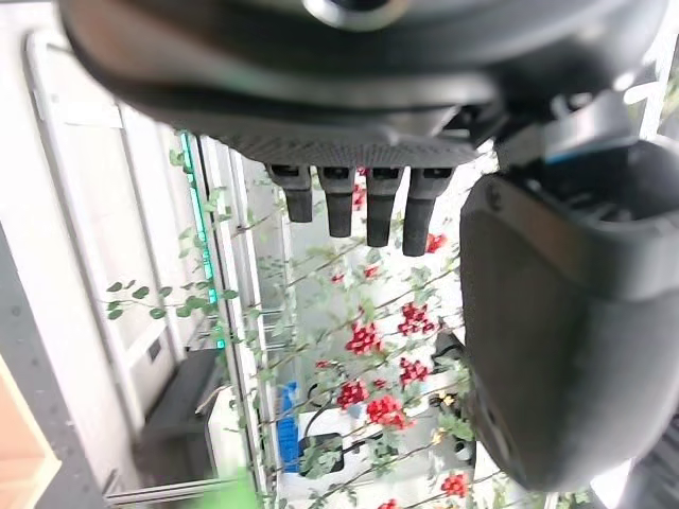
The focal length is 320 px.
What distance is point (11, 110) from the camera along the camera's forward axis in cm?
91.4

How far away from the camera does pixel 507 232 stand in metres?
0.07

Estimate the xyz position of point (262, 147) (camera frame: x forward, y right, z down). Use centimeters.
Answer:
(7.0, -2.1, -2.6)

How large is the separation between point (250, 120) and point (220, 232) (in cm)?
68.4

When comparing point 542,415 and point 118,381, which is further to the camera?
point 118,381

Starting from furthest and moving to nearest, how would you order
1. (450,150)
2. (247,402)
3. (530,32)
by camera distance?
1. (247,402)
2. (450,150)
3. (530,32)

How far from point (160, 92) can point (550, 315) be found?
0.08m

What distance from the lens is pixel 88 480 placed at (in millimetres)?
509

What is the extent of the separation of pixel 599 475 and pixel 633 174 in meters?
0.09

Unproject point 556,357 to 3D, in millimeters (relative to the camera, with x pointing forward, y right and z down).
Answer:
(72, 45, 21)

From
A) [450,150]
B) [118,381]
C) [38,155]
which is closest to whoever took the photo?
[450,150]

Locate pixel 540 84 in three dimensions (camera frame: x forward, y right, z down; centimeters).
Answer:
(5.4, 3.0, -3.0)

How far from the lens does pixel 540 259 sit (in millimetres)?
67

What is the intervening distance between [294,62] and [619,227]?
0.201ft

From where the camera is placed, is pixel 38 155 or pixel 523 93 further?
pixel 38 155

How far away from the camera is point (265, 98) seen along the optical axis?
0.177 feet

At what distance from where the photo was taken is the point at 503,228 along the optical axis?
7.4cm

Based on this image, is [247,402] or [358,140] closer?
[358,140]

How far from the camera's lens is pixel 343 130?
6.1 cm

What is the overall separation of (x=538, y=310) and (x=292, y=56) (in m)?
0.07

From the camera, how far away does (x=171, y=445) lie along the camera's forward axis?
51.17 inches

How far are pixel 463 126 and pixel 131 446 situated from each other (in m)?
1.76

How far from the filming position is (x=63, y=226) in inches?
43.10
